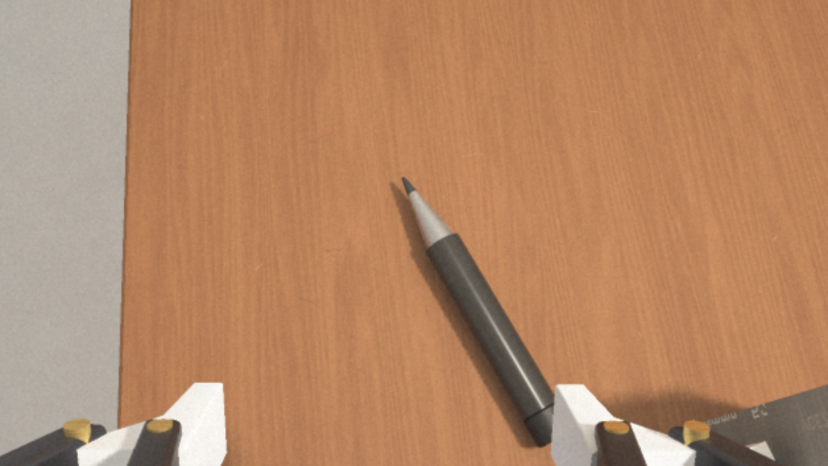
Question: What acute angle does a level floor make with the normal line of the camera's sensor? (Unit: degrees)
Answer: 66°

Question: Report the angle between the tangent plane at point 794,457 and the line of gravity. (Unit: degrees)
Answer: 0°

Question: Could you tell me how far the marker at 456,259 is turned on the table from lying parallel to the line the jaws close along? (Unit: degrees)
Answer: 61°

